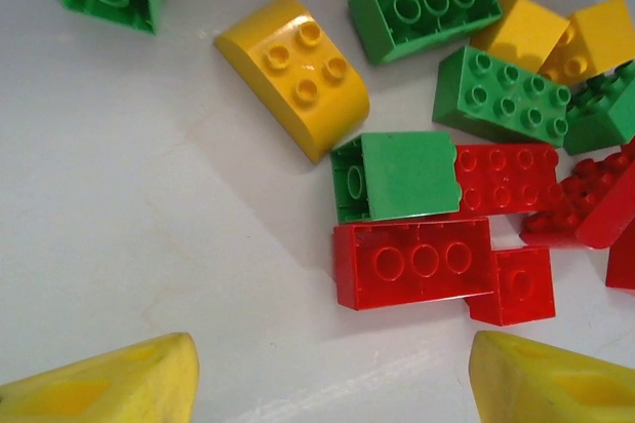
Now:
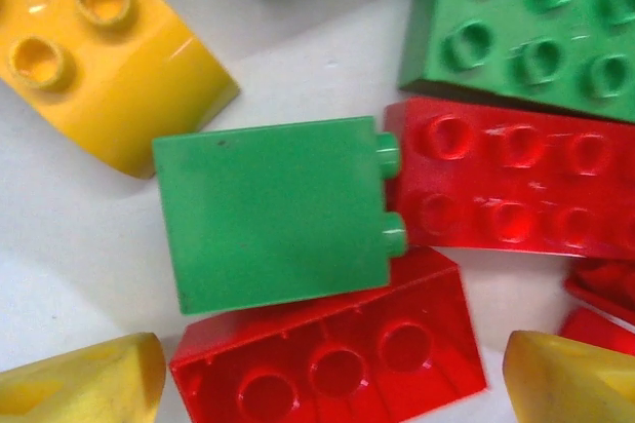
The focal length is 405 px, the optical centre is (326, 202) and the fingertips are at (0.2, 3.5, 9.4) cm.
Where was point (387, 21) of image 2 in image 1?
[426, 87]
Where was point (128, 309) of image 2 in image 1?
[289, 235]
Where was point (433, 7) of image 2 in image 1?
[460, 78]
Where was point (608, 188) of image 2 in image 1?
[537, 174]
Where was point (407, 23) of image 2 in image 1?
[436, 89]
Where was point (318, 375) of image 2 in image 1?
[415, 259]
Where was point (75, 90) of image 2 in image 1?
[315, 106]
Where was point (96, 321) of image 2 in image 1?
[270, 241]
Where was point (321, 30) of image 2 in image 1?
[396, 89]
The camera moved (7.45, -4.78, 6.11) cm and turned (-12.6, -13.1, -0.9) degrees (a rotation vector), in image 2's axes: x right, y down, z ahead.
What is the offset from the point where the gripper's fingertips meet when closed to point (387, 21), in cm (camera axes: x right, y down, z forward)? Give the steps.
Same point in image 1: (426, 87)
Lens distortion: small
Without the rotation = (426, 87) rotated by (12.6, 13.1, 0.9) degrees = (552, -32)
Disparity in x = 552 − 387 = 165 px
Pixels from centre = 552 − 326 = 226 px
Depth = (focal length × move right − pixels from centre × move ahead) ÷ disparity = (405 × 7.45 − 226 × 6.11) ÷ 165 = (3017.25 − 1380.86) ÷ 165 = 1636.39 ÷ 165 = 9.9 cm
Right of the camera = (x − centre x) × depth ÷ focal length = (387 − 326) × 9.9 ÷ 405 = 1.5 cm
Down from the camera = (y − centre y) × depth ÷ focal length = (21 − 202) × 9.9 ÷ 405 = -4.4 cm
Offset = (right, down, depth) − fingertips = (1.5, -4.4, 9.9) − (0.2, 3.5, 9.4) = (1.3, -7.9, 0.5) cm
If I closed now, would that point be between the fingertips? no
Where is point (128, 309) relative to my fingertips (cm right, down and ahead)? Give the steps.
Same point in image 1: (289, 235)
Lens distortion: small
Without the rotation = (289, 235) rotated by (12.6, 13.1, 0.9) degrees = (383, 145)
Disparity in x = 383 − 128 = 255 px
Pixels from centre = 383 − 326 = 57 px
Depth = (focal length × move right − pixels from centre × move ahead) ÷ disparity = (405 × 7.45 − 57 × 6.11) ÷ 255 = (3017.25 − 348.27) ÷ 255 = 2668.98 ÷ 255 = 10.5 cm
Right of the camera = (x − centre x) × depth ÷ focal length = (128 − 326) × 10.5 ÷ 405 = -5.1 cm
Down from the camera = (y − centre y) × depth ÷ focal length = (309 − 202) × 10.5 ÷ 405 = 2.8 cm
Offset = (right, down, depth) − fingertips = (-5.1, 2.8, 10.5) − (0.2, 3.5, 9.4) = (-5.3, -0.7, 1.1) cm
If I closed now, would that point be between the fingertips? no
